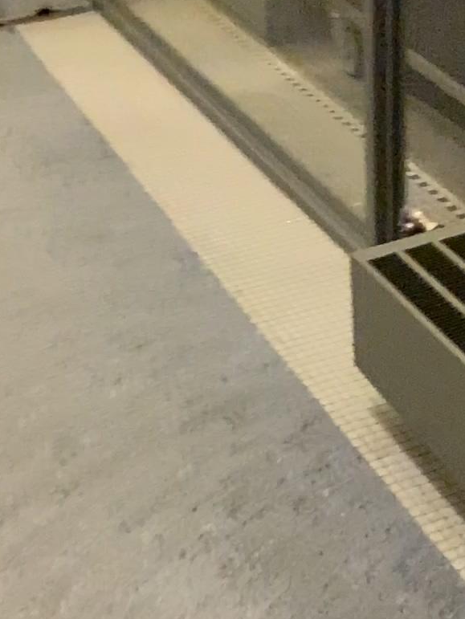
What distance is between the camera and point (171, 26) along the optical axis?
3825 mm

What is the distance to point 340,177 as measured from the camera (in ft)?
9.23

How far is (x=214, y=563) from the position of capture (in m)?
1.82

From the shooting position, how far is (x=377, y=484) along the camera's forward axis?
1933 mm

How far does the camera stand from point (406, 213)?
2.57m

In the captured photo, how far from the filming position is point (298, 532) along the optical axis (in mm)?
1856

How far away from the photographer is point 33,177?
2990 millimetres

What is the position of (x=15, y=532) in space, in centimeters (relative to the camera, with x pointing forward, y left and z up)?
(191, 33, -34)

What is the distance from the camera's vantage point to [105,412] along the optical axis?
2.16m

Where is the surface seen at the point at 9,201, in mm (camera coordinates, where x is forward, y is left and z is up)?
(2891, 502, 241)

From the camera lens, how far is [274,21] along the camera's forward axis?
12.0 feet
